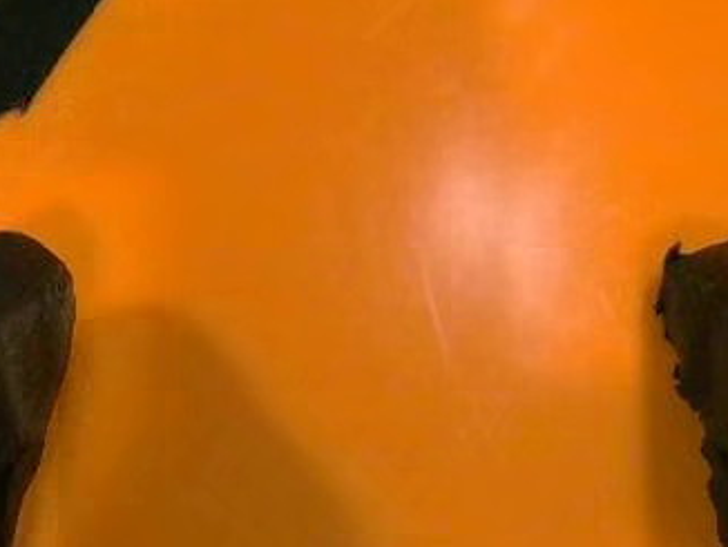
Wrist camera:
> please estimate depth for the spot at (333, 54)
12 centimetres
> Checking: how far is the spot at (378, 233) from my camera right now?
11 centimetres
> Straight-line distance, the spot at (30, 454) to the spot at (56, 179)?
4 centimetres
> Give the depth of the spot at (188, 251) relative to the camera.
11 centimetres
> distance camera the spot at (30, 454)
9 centimetres
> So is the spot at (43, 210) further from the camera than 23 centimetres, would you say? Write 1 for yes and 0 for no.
0
